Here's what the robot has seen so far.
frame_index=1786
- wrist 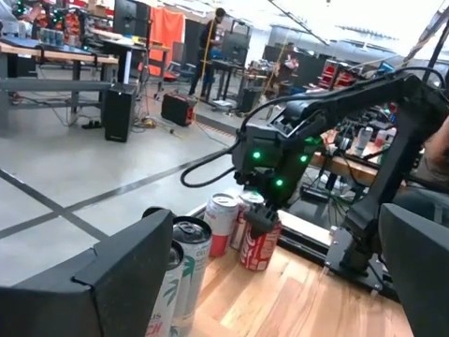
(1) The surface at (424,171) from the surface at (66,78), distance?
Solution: Approx. 3.94 metres.
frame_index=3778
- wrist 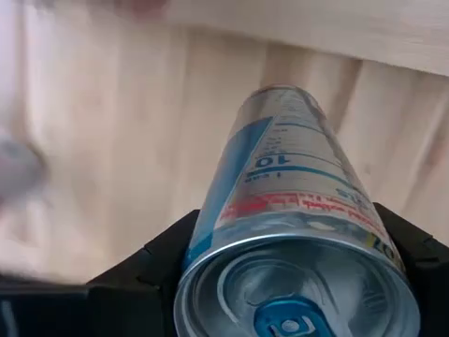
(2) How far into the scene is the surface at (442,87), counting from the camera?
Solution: Approx. 0.27 metres.
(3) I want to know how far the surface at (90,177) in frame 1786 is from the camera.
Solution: Approx. 2.70 metres.
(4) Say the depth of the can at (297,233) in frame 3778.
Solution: Approx. 0.06 metres.
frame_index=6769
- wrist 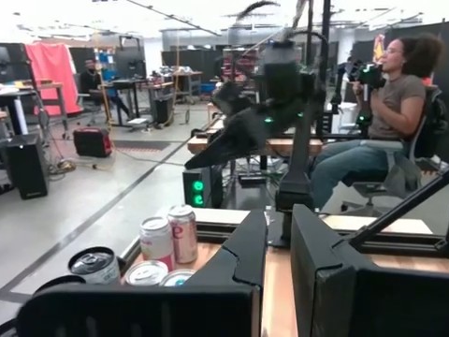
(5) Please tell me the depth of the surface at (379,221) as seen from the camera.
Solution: Approx. 0.67 metres.
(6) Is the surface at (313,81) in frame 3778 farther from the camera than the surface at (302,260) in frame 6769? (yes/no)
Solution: Yes.
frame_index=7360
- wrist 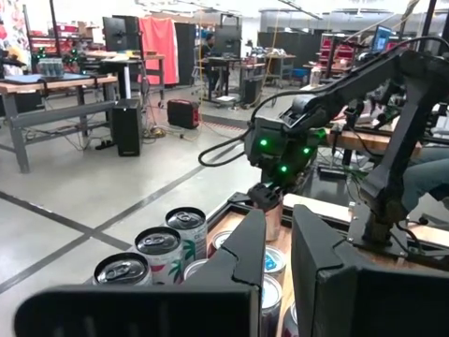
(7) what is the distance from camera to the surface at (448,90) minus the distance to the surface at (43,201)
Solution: Approx. -2.09 metres.
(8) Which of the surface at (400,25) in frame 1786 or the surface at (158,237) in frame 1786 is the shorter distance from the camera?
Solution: The surface at (158,237) in frame 1786.
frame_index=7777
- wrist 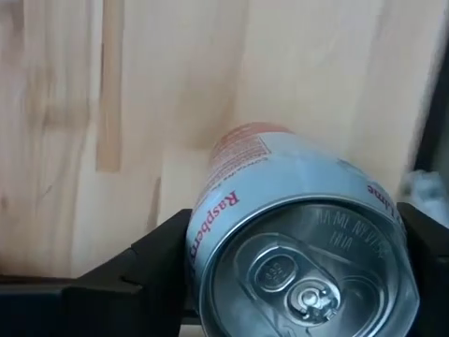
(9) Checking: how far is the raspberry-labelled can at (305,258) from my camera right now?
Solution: Approx. 0.08 metres.
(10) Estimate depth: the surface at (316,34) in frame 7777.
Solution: Approx. 0.20 metres.
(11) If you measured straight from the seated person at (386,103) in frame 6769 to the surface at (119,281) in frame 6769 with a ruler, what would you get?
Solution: Approx. 1.92 metres.
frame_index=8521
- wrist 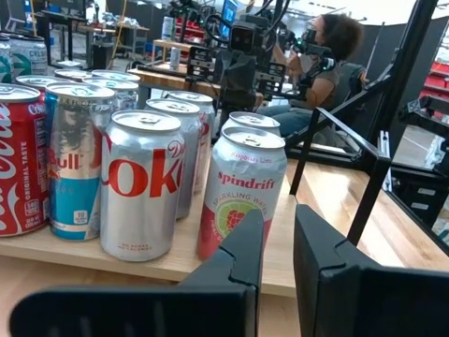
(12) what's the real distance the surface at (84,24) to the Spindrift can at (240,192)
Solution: Approx. 6.14 metres.
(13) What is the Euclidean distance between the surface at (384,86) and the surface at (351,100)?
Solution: Approx. 0.08 metres.
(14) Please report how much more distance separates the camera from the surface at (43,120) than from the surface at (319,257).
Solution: Approx. 0.18 metres.
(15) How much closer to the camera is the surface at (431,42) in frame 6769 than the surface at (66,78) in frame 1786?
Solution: 2.08 metres.
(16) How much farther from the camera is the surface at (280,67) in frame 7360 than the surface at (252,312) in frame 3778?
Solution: 5.44 metres.
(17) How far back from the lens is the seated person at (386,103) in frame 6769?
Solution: Approx. 1.84 metres.
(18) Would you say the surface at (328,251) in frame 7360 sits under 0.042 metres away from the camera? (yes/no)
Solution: No.
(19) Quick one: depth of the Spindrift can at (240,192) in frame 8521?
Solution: Approx. 0.26 metres.
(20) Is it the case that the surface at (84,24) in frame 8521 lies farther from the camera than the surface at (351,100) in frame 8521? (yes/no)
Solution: Yes.
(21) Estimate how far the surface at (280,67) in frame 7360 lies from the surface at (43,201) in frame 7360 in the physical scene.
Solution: Approx. 4.41 metres.
